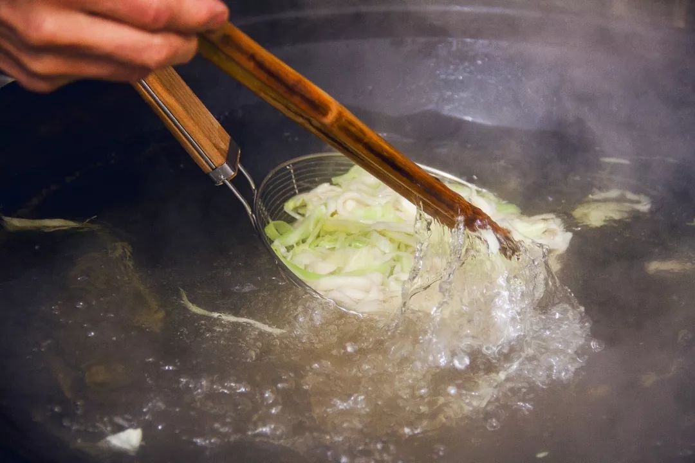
How much jaw opening does the strainer basket require?
11.6 centimeters
Give me a length estimate for the floating vegetable piece at (228, 316).
5.4 centimeters
How far is the strainer basket from me, looking through this camera?
47.5 centimeters
